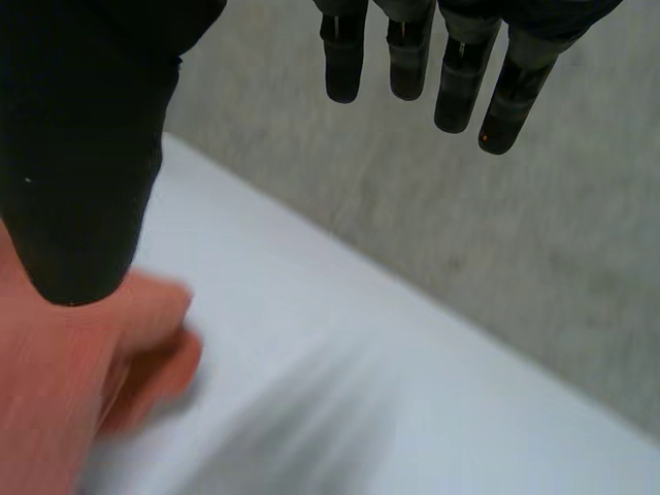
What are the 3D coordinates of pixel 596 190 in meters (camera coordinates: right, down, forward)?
(0.366, -0.073, 0.545)

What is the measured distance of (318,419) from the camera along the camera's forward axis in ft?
1.091

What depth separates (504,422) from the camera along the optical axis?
1.452 ft

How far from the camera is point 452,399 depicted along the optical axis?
440 mm

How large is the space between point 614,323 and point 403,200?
346mm

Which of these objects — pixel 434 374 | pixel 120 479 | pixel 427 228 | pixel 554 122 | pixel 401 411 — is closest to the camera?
pixel 120 479

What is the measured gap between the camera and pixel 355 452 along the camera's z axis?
0.318 meters

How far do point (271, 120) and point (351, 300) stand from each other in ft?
1.294

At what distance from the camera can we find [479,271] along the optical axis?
632mm

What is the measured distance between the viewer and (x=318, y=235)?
0.716 metres

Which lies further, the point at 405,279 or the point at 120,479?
the point at 405,279

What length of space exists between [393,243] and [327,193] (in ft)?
0.489

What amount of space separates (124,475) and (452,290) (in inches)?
21.04

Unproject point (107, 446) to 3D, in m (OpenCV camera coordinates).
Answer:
(-0.133, 0.123, 0.245)

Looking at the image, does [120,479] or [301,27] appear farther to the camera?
[301,27]

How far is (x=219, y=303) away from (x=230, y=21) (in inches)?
23.46

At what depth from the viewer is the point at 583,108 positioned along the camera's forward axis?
1.760ft

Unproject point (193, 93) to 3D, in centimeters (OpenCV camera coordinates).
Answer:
(-27.2, -30.9, 82.7)

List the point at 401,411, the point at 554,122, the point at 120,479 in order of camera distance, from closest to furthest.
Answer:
the point at 120,479
the point at 401,411
the point at 554,122

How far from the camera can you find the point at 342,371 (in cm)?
40.0

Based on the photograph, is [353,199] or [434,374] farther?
[353,199]

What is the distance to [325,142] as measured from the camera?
713mm

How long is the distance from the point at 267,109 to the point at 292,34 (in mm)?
136
